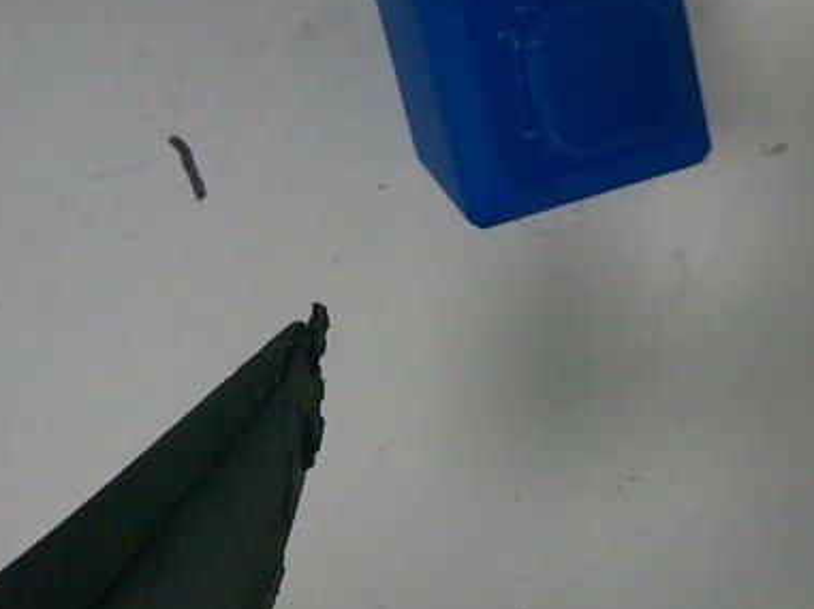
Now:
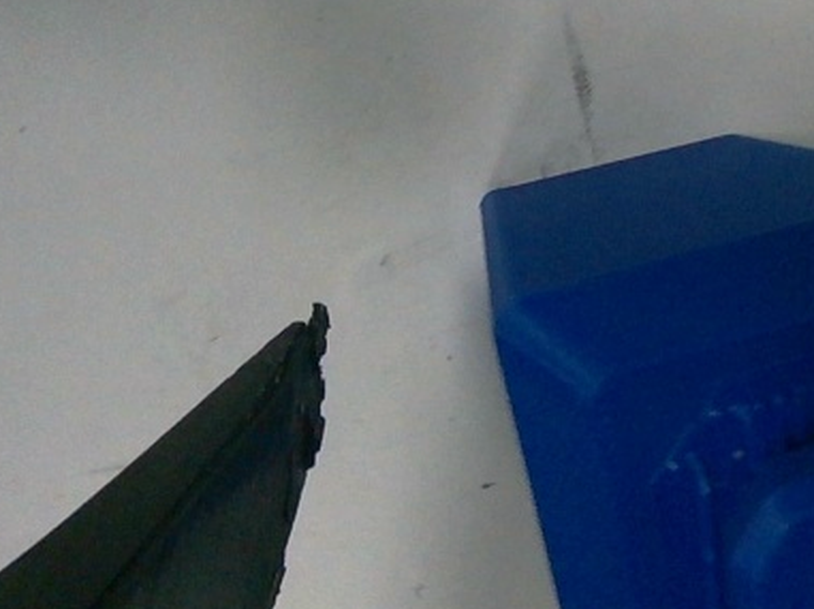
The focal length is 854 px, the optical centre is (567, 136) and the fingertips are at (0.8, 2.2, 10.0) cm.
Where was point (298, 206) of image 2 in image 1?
out of view
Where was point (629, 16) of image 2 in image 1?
out of view
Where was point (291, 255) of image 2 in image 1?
[237, 21]
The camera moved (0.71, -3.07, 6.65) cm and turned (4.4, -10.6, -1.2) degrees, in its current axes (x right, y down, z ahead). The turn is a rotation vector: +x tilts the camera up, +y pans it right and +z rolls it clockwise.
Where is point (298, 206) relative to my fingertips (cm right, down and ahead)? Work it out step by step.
In image 1: out of view, so can't triangulate
Depth by eye: about 13.5 cm
Right of the camera = (x - centre x) * depth / focal length = (298 - 567) * 13.5 / 854 = -4.3 cm
Down from the camera = (y - centre y) * depth / focal length = (206 - 136) * 13.5 / 854 = 1.1 cm
Offset = (right, down, depth) - fingertips = (-4.3, 1.1, 13.5) - (0.8, 2.2, 10.0) = (-5.1, -1.1, 3.5) cm
Between the fingers? no
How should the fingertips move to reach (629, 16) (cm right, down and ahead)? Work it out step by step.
In image 1: out of view, so can't triangulate
Depth by eye: about 14.0 cm
Right of the camera = (x - centre x) * depth / focal length = (629 - 567) * 14.0 / 854 = 1.0 cm
Down from the camera = (y - centre y) * depth / focal length = (16 - 136) * 14.0 / 854 = -2.0 cm
Offset = (right, down, depth) - fingertips = (1.0, -2.0, 14.0) - (0.8, 2.2, 10.0) = (0.2, -4.2, 4.0) cm
Between the fingers? no
